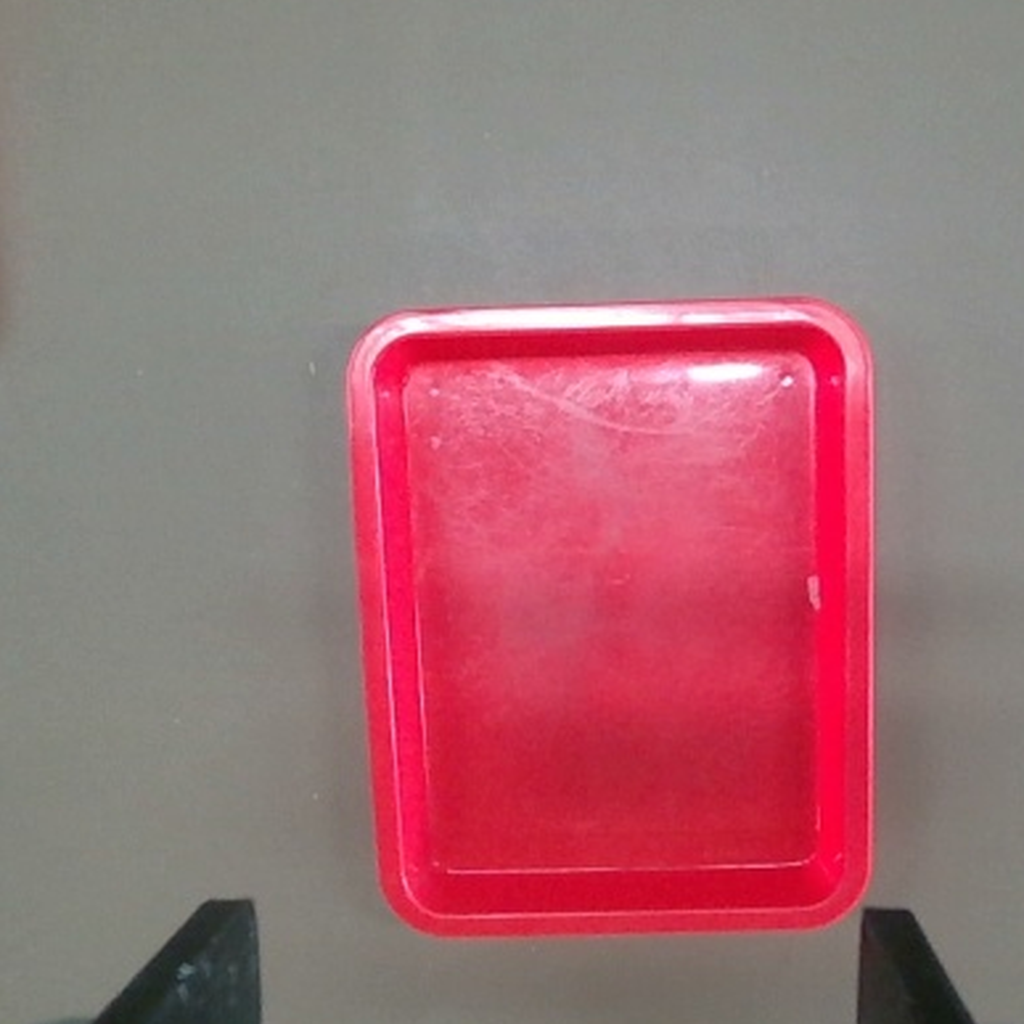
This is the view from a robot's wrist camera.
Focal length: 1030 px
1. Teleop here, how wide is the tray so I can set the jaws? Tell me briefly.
Approximately 26.7 centimetres.
